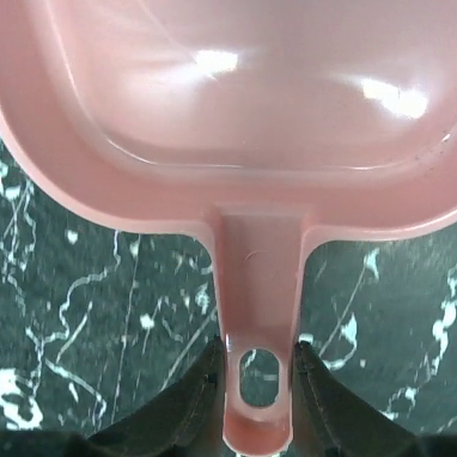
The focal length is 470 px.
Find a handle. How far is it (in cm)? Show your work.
Position in the image: (260, 242)
Edges: (222, 330), (295, 335)
Size in the image = √((295 − 222)² + (335 − 330)²) = 73 px
Physical size ≈ 2.3 cm
Distance = focal length × physical size / size in the image = 470 × 2.3 / 73 = 14.8 cm
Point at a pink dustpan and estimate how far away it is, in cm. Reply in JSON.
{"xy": [268, 130], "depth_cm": 14.4}
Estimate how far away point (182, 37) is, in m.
0.13
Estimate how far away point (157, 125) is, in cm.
14.3
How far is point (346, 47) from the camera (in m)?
0.13
